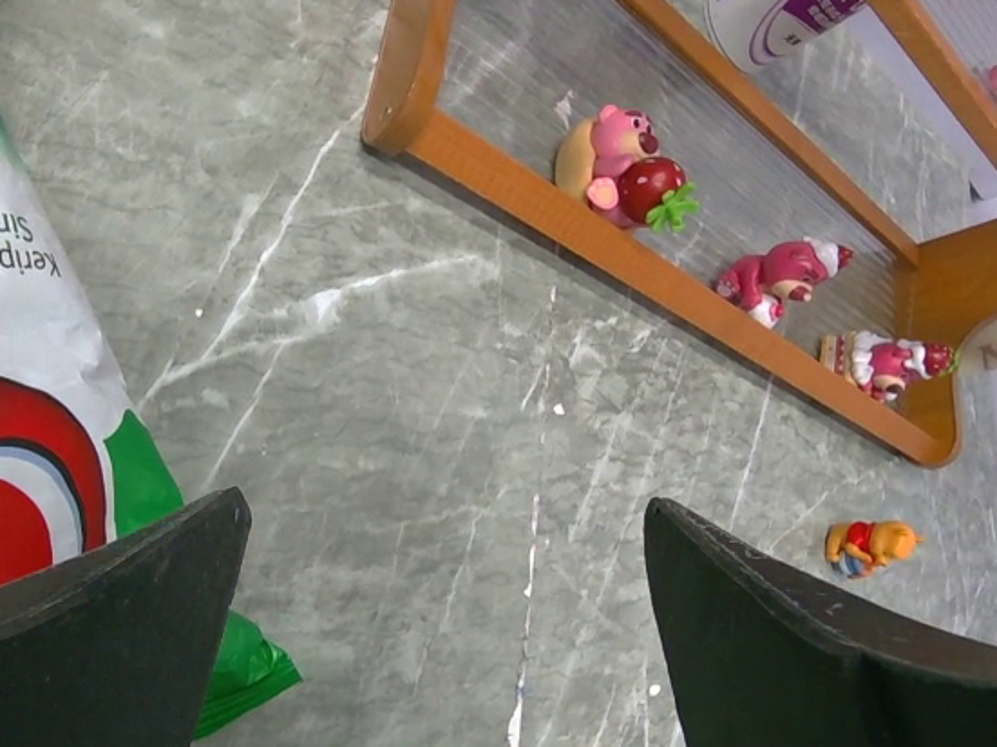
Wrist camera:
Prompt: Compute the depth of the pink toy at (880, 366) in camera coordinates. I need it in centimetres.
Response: 45.7 centimetres

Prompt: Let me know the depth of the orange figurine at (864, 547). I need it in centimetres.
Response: 43.7 centimetres

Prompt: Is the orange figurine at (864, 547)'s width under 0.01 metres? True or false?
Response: false

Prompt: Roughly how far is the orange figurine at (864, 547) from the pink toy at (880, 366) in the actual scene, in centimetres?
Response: 11.8 centimetres

